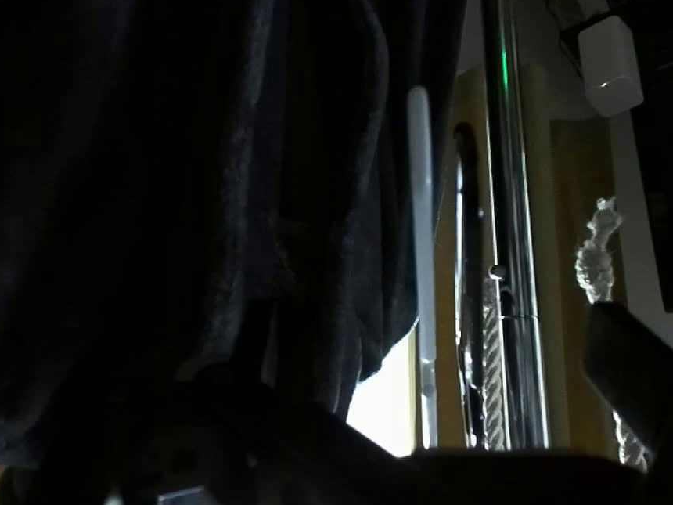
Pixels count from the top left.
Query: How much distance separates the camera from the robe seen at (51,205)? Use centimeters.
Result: 20.5
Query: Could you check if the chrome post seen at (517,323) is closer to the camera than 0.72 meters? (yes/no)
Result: Yes.
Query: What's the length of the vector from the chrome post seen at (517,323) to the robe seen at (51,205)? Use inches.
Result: 11.2
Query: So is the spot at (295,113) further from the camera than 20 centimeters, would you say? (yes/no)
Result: Yes.
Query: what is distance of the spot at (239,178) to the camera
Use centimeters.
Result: 23.6
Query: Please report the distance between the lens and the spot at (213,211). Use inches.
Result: 9.1
